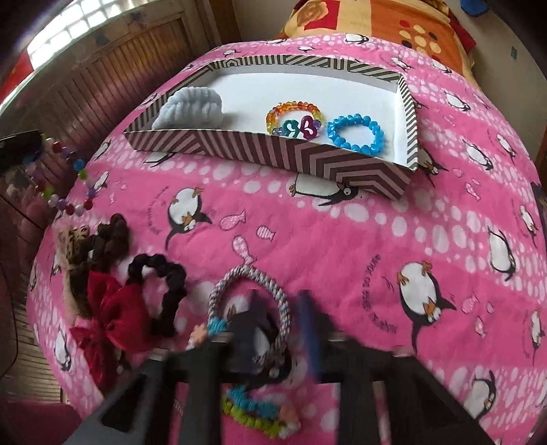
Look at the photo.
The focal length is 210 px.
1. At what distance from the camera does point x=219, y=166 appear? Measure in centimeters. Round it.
18 cm
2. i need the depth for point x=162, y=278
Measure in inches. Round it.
6 in
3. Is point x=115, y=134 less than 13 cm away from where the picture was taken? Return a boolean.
False
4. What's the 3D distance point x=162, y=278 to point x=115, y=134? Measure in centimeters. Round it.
34 cm
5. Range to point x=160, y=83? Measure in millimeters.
433 mm
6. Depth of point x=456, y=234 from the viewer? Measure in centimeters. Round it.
13 cm
